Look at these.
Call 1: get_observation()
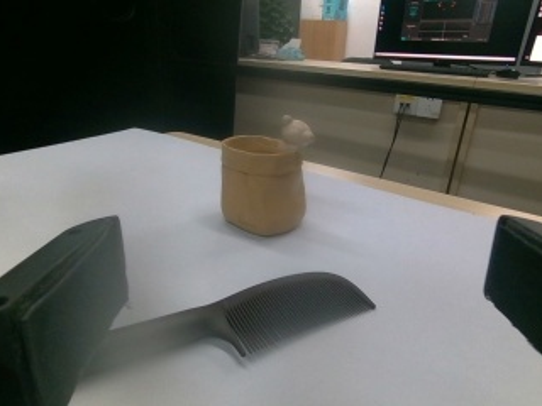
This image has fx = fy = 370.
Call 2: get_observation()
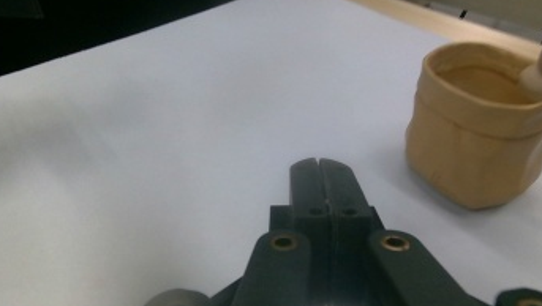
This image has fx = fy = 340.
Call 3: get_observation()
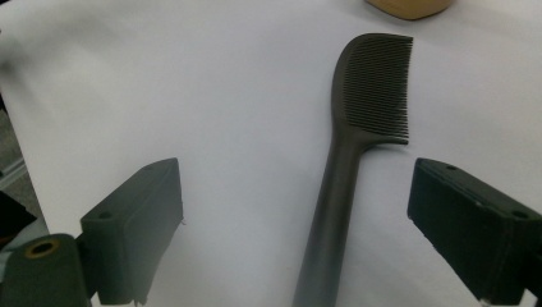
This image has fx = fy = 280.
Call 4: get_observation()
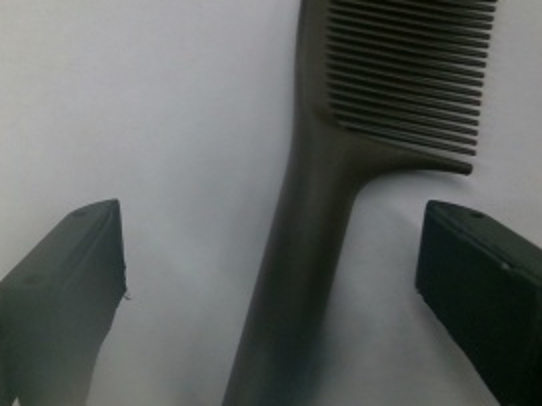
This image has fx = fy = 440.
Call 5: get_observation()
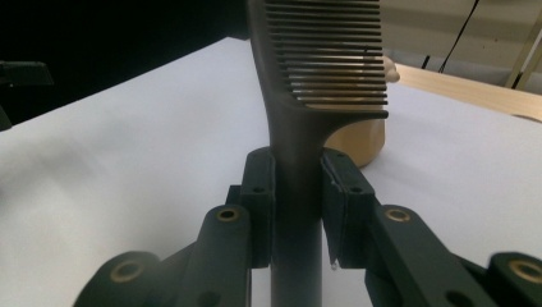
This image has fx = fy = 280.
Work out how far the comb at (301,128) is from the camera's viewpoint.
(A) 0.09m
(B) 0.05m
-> A
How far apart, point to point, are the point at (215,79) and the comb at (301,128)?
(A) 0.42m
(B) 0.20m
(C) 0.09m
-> A
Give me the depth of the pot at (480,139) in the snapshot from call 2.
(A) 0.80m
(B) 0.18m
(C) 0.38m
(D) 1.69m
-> B
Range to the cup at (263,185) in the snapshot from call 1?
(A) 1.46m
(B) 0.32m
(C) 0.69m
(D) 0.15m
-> B
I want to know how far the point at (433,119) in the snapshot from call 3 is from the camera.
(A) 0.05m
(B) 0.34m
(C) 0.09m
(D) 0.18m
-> D
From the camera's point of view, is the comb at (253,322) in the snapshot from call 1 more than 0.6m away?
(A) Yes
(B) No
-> B
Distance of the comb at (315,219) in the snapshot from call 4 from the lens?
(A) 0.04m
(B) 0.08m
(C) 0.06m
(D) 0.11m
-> D
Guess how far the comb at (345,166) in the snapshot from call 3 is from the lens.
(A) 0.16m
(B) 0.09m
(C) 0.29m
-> A
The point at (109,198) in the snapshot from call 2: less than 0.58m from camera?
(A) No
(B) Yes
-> B
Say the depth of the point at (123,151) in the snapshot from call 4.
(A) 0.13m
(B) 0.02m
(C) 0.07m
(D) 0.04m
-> A
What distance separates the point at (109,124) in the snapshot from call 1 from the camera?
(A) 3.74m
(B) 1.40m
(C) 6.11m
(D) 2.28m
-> B
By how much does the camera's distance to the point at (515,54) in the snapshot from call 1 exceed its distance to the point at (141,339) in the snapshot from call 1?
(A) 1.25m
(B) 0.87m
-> A
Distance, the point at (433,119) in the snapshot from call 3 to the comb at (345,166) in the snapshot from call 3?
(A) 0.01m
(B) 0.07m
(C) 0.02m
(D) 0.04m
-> B
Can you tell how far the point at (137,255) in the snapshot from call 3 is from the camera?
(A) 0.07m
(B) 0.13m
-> A
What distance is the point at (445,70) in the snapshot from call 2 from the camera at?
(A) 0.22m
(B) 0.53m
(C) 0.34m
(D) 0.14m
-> A
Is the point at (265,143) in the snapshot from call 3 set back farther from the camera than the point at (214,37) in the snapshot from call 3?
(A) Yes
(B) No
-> B
